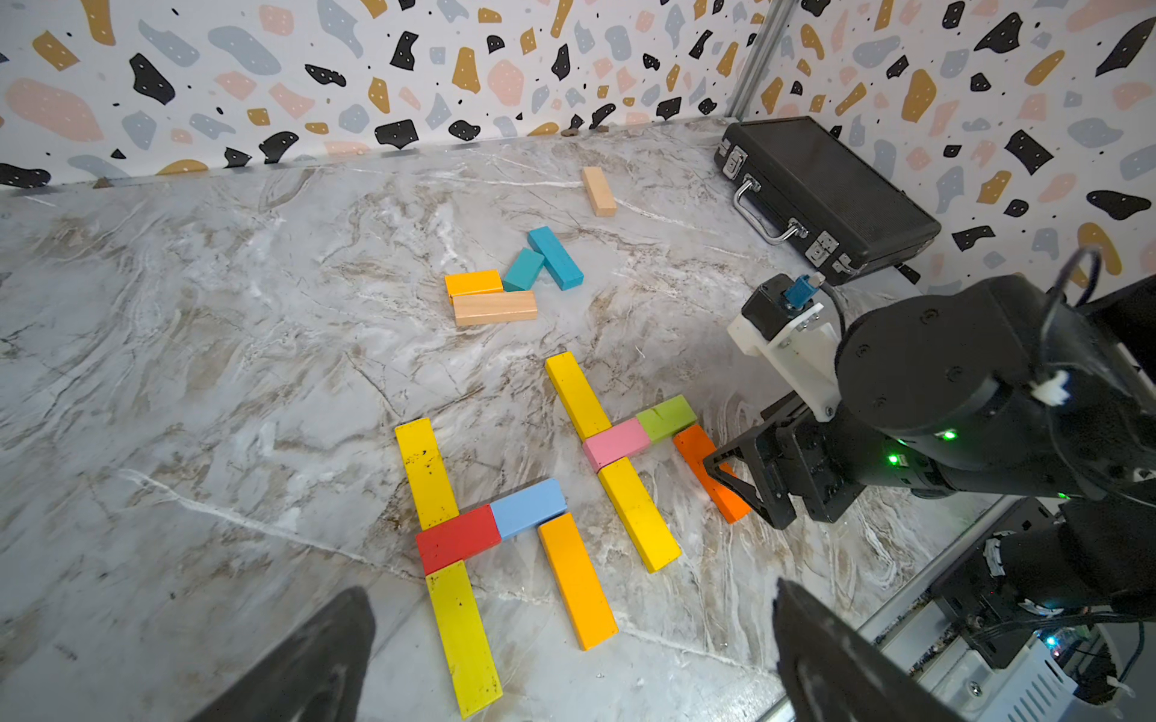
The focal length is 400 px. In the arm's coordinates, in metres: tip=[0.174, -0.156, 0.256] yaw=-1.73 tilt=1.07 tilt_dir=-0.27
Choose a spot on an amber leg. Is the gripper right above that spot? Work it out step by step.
Amber leg: at (577, 582)
Spot straight below the gripper: (505, 644)
Offset right in the picture ~ 0.051 m
Offset up in the picture ~ 0.038 m
Picture right, in the arm's axes = (cos(yaw), sin(yaw)) = (cos(-1.73), sin(-1.73)) = (-0.159, -0.987)
Picture up, in the arm's axes = (-sin(yaw), cos(yaw)) = (0.987, -0.159)
Move = offset right * picture right + offset up * picture up = 0.051 * (-0.159, -0.987) + 0.038 * (0.987, -0.159) = (0.029, -0.056) m
New position = tip + move = (0.174, -0.156) + (0.029, -0.056) = (0.203, -0.212) m
Length of the move = sqrt(0.029**2 + (-0.056)**2) = 0.063 m
Lined up (within 0.02 m)? 0.063 >= 0.02, so no
